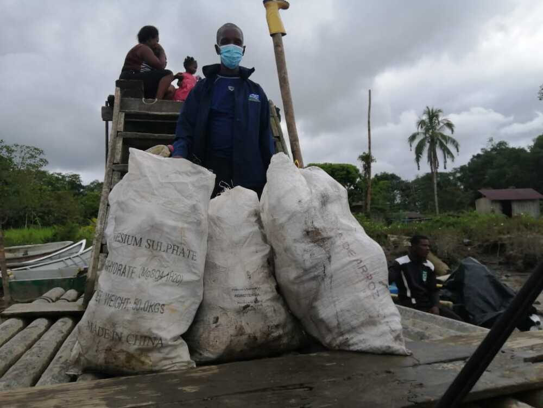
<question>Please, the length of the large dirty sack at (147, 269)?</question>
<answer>I'd put the large dirty sack at (147, 269) at 3.0 feet.</answer>
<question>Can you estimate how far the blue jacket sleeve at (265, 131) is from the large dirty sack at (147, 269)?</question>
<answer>I'd say 4.4 feet.</answer>
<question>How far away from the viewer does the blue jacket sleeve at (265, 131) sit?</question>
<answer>About 11.5 feet from the camera.</answer>
